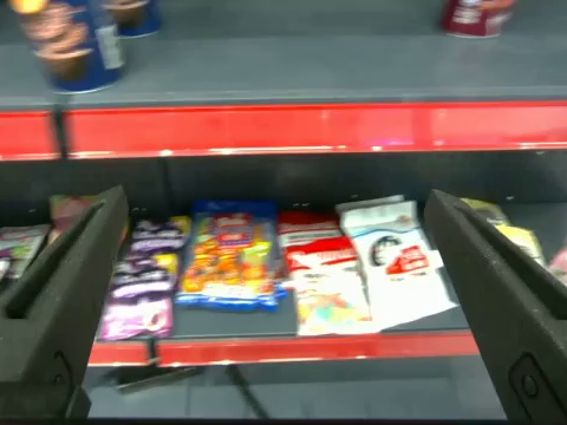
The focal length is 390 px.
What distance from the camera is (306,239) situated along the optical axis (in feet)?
2.338

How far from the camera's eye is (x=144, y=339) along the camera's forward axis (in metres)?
0.584

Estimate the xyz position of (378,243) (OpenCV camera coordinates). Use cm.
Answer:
(16.4, 5.5, 69.6)

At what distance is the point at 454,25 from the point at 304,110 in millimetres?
243

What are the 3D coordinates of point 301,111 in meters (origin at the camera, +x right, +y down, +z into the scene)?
(0.014, -0.082, 0.320)

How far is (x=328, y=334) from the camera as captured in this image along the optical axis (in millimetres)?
622

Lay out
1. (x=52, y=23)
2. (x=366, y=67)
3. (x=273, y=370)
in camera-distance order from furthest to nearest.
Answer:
1. (x=273, y=370)
2. (x=366, y=67)
3. (x=52, y=23)

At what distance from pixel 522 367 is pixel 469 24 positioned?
44.2cm

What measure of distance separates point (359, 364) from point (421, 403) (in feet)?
0.523

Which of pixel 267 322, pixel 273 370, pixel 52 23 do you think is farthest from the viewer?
pixel 273 370

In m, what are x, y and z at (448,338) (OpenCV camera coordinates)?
(0.265, 0.204, 0.651)

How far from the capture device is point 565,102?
346mm

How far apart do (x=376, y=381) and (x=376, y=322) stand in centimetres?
41.0

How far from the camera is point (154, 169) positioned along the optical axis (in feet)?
2.363

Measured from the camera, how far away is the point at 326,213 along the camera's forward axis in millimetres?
788

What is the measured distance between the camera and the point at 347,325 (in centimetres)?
63.0

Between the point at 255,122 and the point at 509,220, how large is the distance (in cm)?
70.1

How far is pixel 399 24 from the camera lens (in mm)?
467

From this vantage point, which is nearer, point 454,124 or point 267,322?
point 454,124

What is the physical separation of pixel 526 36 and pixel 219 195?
0.527m

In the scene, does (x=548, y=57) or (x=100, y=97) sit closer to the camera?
(x=100, y=97)

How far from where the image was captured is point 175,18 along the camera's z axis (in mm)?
460

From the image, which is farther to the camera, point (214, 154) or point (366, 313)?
point (366, 313)
